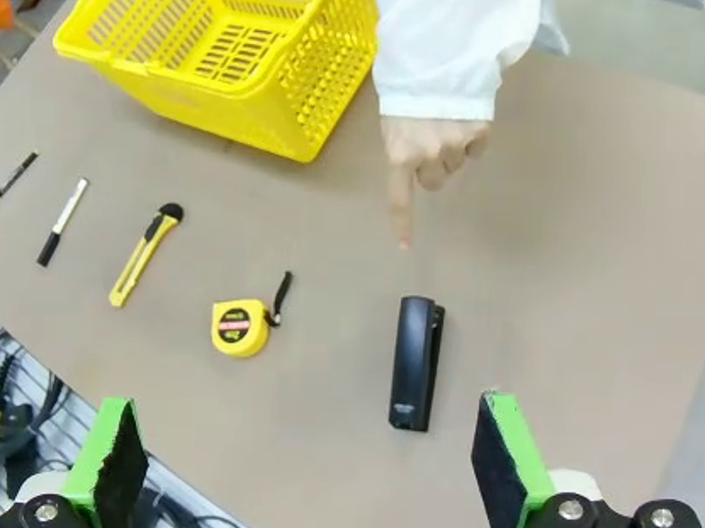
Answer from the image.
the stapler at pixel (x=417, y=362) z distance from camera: 53 cm
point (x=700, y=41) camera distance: 161 cm
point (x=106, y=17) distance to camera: 70 cm
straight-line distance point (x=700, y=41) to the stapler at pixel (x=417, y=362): 168 cm
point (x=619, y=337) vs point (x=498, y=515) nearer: Point (x=498, y=515)
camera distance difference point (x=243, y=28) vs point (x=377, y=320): 22 cm
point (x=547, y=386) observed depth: 53 cm
